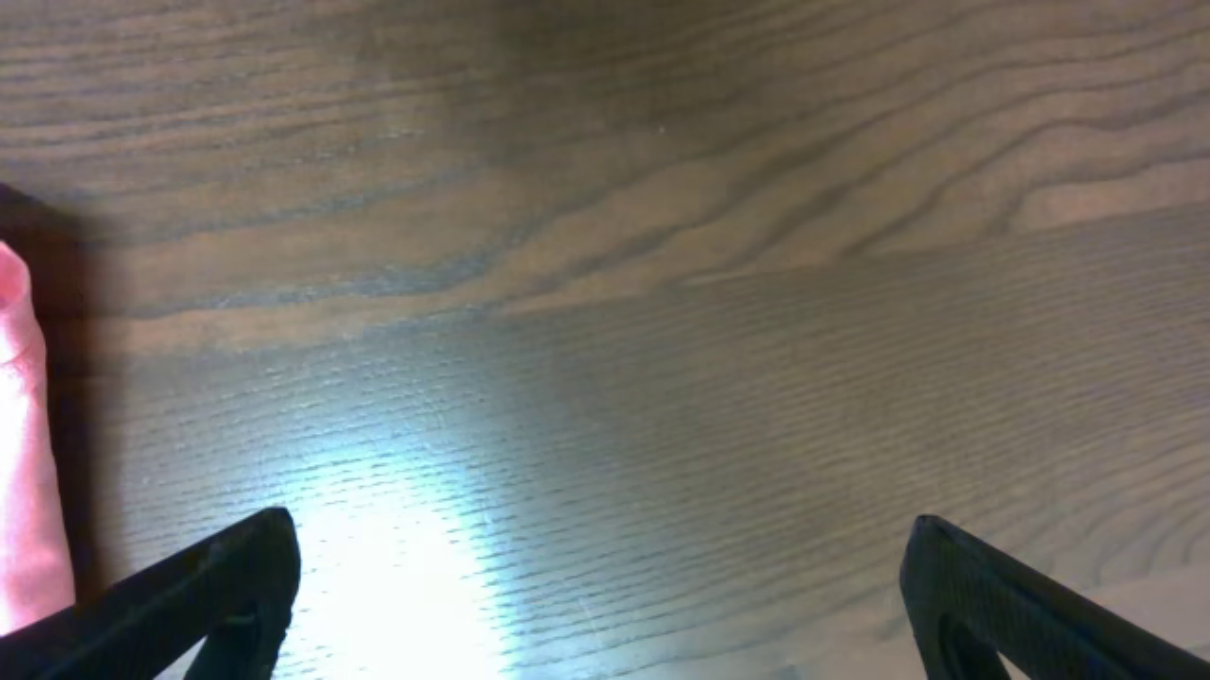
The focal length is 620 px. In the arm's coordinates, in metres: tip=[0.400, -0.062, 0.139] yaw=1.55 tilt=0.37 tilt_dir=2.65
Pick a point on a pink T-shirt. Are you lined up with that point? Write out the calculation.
Pink T-shirt: at (34, 563)
Spot straight below the gripper: (536, 389)
Offset right in the image ≈ -0.177 m
Offset up in the image ≈ -0.057 m
Image right, in the arm's axes = (cos(yaw), sin(yaw)) = (cos(1.55), sin(1.55)) = (0.021, 1.000)
Image up, in the arm's axes = (-sin(yaw), cos(yaw)) = (-1.000, 0.021)
Move = offset right × image right + offset up × image up = -0.177 × (0.021, 1.000) + (-0.057) × (-1.000, 0.021) = (0.053, -0.178) m
New position = tip + move = (0.400, -0.062) + (0.053, -0.178) = (0.453, -0.240) m
Length of the move = √(0.053² + (-0.178)²) = 0.186 m
Lined up (within 0.02 m)? 0.186 ≥ 0.02, so no
